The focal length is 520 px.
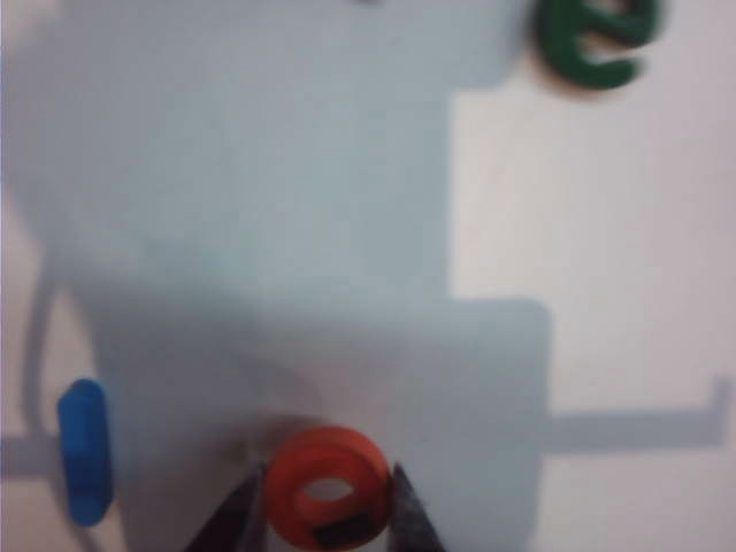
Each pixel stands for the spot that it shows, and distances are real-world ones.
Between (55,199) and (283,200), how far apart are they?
0.141 ft

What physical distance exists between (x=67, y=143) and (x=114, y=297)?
0.100 ft

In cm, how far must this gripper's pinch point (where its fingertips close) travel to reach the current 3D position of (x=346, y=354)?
2.6

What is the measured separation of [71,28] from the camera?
9.4 centimetres

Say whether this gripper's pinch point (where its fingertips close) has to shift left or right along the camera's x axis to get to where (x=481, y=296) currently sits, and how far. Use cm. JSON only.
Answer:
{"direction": "right", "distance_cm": 3.2}

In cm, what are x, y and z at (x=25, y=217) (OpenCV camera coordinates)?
(-6.7, -1.1, 10.1)

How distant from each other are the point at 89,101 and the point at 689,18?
0.383ft

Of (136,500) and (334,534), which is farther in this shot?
(136,500)

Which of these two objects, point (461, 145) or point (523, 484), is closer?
point (461, 145)

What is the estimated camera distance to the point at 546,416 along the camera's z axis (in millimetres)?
121

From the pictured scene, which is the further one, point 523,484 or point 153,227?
point 523,484

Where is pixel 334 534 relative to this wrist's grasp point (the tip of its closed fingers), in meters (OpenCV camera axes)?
(0.001, 0.011, 0.001)

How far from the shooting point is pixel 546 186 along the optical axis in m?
0.108

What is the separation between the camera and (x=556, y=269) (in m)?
0.113

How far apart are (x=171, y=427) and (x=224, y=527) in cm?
4.1

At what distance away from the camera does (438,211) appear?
0.107 m

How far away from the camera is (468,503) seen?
0.410 ft

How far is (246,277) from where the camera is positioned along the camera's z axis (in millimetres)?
107

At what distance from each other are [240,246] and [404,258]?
33 millimetres

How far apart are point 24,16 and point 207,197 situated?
0.144 feet

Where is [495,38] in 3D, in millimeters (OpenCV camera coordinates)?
(23, -45, 101)

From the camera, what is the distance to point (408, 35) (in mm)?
99

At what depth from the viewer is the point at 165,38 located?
0.313ft

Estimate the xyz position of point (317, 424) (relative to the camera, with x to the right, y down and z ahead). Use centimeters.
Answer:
(-1.3, 3.3, 11.6)

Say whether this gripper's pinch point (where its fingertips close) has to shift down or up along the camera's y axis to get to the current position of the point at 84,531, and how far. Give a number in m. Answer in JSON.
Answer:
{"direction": "down", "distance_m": 0.021}
